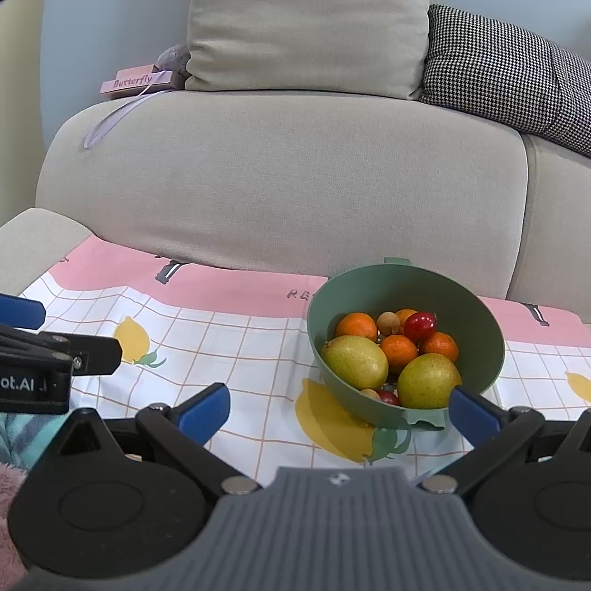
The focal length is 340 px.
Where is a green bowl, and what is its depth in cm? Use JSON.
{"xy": [392, 286], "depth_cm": 41.1}
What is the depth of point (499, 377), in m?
0.38
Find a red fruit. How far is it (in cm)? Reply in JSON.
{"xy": [419, 325], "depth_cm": 36.1}
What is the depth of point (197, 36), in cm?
42.9
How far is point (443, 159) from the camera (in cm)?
47.5
